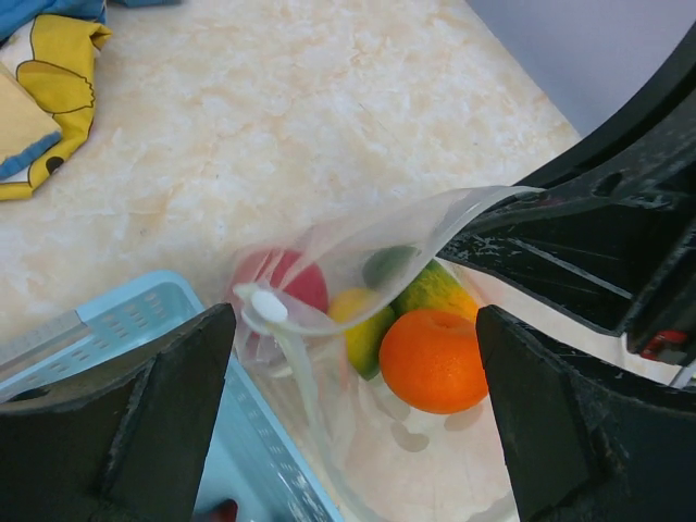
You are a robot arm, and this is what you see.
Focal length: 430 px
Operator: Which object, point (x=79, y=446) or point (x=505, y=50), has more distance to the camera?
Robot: point (x=505, y=50)
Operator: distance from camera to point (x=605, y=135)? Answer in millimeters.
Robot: 138 mm
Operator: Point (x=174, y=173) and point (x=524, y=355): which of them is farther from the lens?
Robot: point (x=174, y=173)
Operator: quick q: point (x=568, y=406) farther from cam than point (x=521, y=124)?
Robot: no
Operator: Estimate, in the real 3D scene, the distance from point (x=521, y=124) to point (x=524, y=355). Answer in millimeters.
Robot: 533 mm
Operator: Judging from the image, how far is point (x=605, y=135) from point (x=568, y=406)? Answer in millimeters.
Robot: 97 mm
